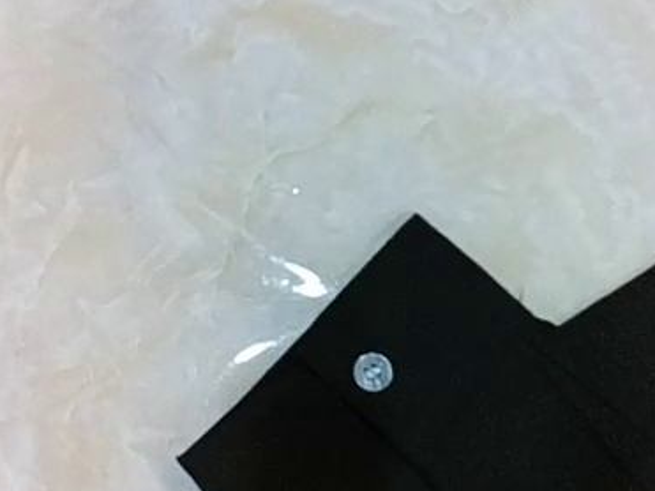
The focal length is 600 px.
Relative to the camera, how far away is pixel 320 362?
176 mm

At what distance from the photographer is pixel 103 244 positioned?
18.9 centimetres

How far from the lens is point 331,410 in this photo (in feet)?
0.562

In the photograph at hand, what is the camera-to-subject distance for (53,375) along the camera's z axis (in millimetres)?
177

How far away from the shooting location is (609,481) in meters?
0.172

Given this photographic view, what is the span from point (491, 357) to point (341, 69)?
113 mm

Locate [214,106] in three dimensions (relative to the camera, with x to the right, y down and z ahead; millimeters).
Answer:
(-40, -48, 204)

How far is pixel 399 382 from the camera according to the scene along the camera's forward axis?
17.6 cm

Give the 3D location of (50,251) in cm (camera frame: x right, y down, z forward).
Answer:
(-9.3, 0.2, 18.7)

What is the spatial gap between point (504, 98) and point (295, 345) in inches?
4.72

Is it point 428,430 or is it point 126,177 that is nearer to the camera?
point 428,430

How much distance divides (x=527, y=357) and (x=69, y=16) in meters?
0.208

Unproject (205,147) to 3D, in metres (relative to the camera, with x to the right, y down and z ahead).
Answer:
(-0.042, -0.033, 0.200)

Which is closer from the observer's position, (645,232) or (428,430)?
(428,430)

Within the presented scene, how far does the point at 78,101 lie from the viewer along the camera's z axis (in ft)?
0.658

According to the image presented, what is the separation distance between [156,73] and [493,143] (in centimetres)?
12.5

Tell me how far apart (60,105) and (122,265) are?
65 mm

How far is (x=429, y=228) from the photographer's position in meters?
0.193

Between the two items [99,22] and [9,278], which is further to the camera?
[99,22]

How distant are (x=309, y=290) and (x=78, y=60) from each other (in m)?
0.121

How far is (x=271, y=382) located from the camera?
0.173 m
